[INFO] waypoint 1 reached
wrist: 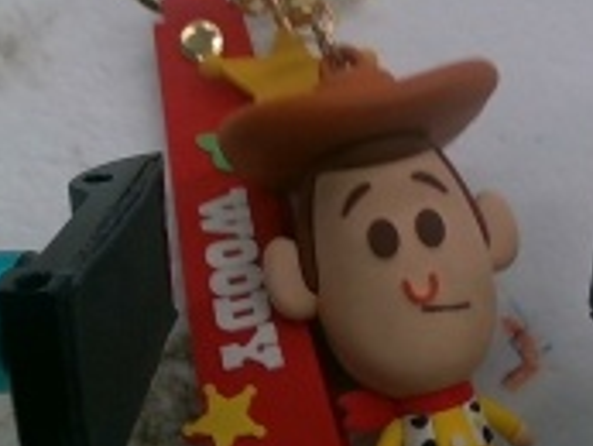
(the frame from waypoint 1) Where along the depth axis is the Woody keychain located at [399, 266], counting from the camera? ~0.093 metres
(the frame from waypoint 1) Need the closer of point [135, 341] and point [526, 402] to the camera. point [135, 341]
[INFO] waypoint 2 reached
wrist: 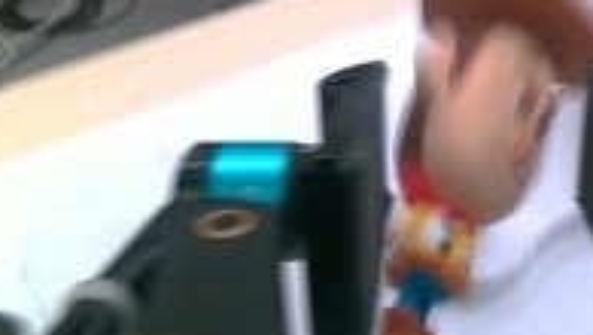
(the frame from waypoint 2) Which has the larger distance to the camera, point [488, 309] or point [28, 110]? point [28, 110]
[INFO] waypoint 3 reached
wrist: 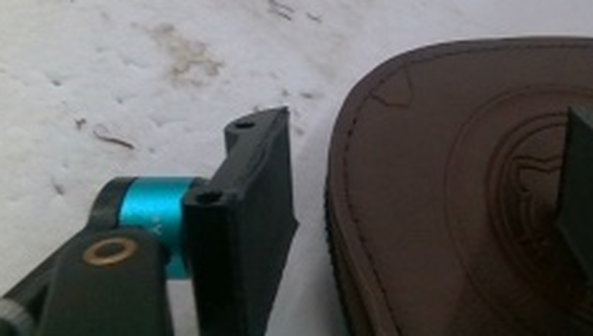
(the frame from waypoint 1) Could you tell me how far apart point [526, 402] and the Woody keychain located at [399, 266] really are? ~0.035 metres
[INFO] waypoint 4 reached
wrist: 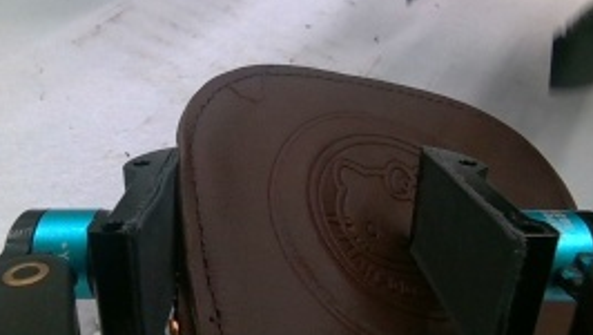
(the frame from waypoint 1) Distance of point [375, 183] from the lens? ~0.096 metres
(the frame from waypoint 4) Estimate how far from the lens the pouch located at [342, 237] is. ~0.099 metres
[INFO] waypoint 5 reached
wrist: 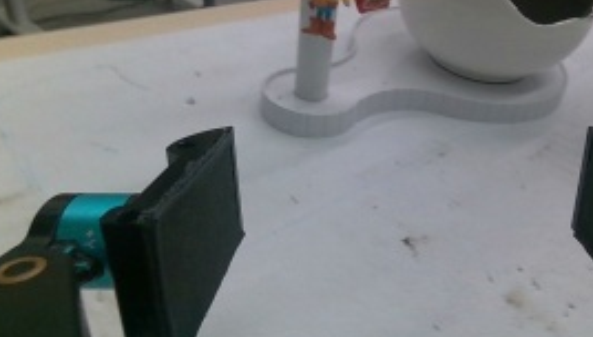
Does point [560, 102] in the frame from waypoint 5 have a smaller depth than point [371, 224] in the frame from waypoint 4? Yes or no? no
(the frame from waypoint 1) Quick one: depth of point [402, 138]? ~0.091 metres
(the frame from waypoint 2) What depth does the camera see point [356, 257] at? ~0.088 metres
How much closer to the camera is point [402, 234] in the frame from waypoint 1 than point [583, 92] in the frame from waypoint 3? 0.038 metres
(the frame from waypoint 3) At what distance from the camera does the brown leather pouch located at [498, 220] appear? ~0.101 metres
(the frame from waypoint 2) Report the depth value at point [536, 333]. ~0.237 metres
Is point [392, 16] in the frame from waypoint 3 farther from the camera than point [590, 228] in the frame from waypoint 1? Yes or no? yes
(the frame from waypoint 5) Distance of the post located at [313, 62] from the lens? ~0.271 metres
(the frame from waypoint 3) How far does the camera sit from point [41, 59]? ~0.139 metres
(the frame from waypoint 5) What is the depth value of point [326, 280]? ~0.199 metres
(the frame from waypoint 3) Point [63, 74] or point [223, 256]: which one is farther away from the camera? point [63, 74]
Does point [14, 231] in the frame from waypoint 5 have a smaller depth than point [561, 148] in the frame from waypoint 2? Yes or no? yes
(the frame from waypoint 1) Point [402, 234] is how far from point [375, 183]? ~0.008 metres
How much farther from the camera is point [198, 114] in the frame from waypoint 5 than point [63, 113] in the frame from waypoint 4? 0.134 metres
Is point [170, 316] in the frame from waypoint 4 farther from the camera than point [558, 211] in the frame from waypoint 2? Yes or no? no
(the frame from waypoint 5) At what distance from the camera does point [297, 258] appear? ~0.207 metres
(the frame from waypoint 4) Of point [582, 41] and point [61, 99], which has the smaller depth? point [582, 41]
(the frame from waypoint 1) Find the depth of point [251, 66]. ~0.124 metres
